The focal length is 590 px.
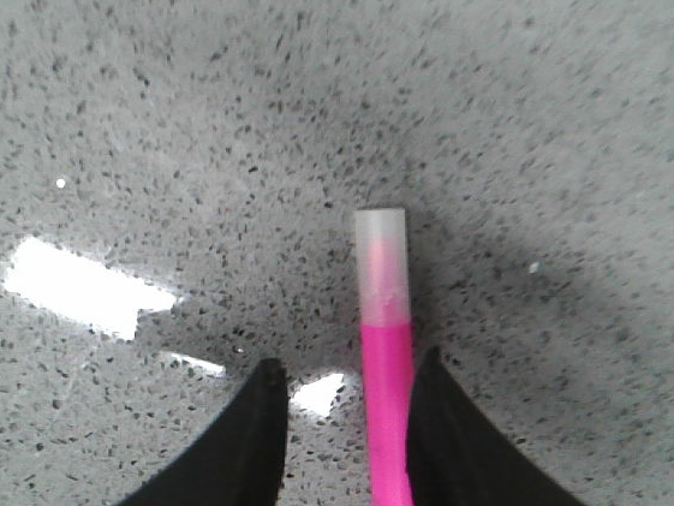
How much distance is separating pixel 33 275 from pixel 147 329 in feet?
0.118

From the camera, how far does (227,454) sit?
0.080m

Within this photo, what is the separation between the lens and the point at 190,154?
0.588ft

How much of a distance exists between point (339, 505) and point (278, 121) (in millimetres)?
121

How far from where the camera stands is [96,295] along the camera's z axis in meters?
0.180

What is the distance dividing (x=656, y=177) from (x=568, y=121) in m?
0.035

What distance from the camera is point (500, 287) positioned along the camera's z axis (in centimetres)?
19.0

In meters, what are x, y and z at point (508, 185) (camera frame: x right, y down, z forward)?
(0.055, -0.022, 0.188)

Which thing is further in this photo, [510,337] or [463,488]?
[510,337]

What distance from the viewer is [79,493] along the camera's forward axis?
0.600ft

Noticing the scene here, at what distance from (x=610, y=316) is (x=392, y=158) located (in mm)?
89

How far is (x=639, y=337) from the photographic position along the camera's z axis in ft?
0.639

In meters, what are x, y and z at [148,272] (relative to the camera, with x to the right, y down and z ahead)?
(-0.057, 0.006, 0.180)

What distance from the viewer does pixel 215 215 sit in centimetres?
18.1

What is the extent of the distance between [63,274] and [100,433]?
1.91 inches

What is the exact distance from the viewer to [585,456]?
196mm

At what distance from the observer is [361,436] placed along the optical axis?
19.0 centimetres

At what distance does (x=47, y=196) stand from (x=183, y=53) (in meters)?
0.058

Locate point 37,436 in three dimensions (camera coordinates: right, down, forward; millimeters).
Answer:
(-88, 54, 181)
